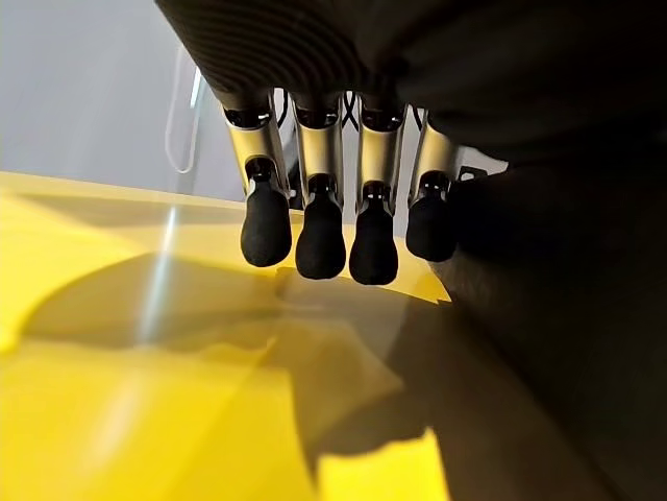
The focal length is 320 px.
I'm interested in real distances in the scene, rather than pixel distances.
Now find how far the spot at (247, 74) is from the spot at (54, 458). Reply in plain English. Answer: Around 95 mm, point to point.
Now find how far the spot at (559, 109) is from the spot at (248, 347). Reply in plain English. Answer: Around 100 mm, point to point.
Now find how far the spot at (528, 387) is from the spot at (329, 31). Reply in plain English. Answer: Around 111 mm, point to point.
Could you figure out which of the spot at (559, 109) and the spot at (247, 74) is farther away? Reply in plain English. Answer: The spot at (247, 74), it's more distant.
